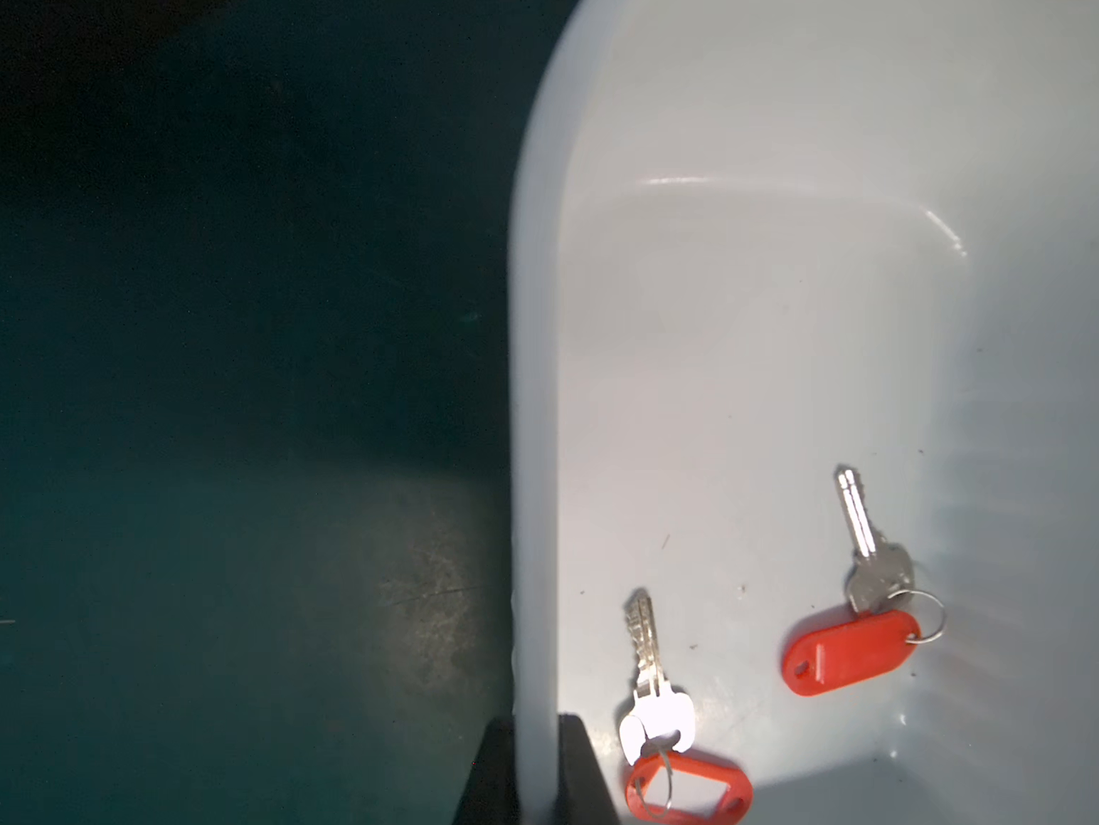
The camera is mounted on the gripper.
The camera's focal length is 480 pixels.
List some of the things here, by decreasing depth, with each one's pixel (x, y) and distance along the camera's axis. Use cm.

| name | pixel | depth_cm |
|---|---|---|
| red key tag | [869, 646] | 15.7 |
| silver key | [659, 710] | 15.6 |
| silver key | [883, 569] | 15.5 |

